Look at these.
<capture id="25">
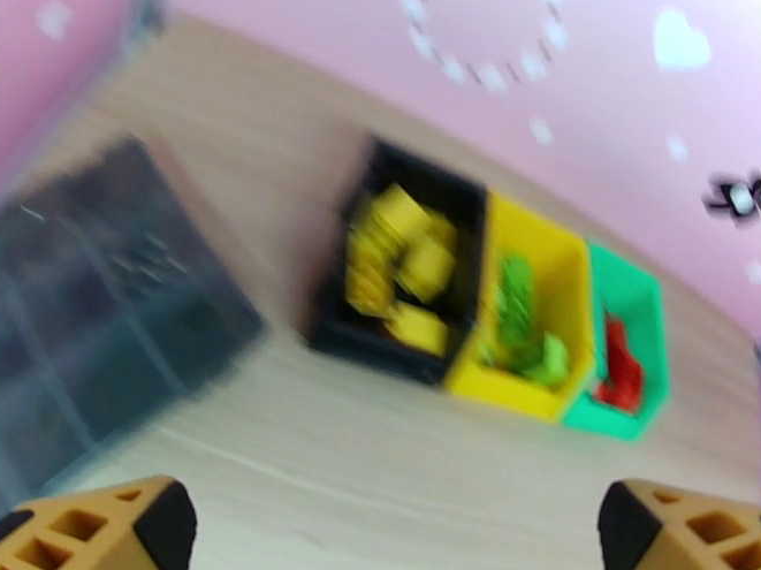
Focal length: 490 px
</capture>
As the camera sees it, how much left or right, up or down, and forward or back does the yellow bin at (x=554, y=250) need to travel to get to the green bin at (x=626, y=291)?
right by 4.1 inches, then down by 1.7 inches, then forward by 1.3 inches
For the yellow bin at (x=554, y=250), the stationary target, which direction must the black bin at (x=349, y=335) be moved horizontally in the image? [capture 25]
right
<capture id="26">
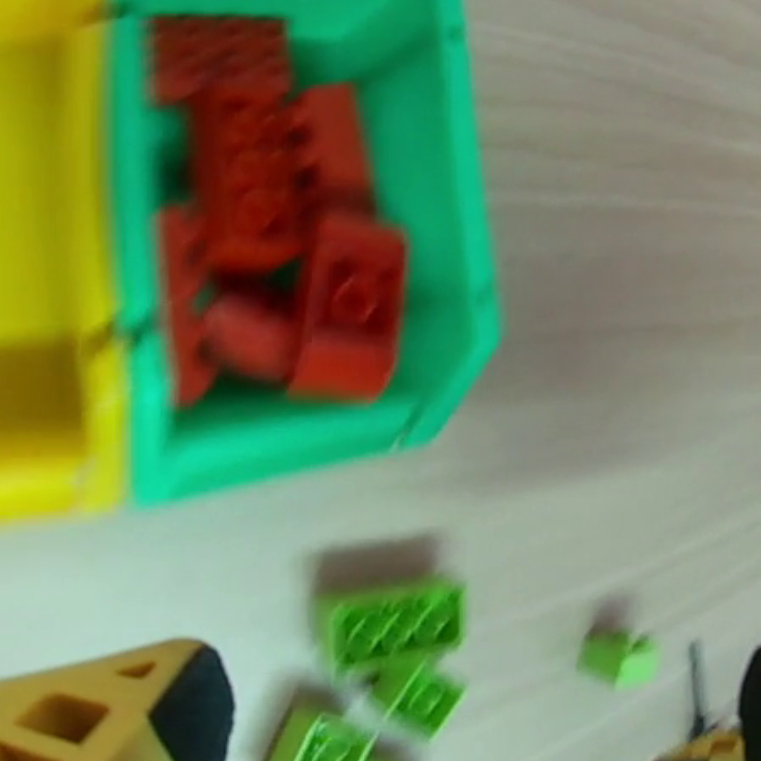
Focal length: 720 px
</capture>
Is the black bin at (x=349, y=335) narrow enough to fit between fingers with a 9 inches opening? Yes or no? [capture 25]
yes
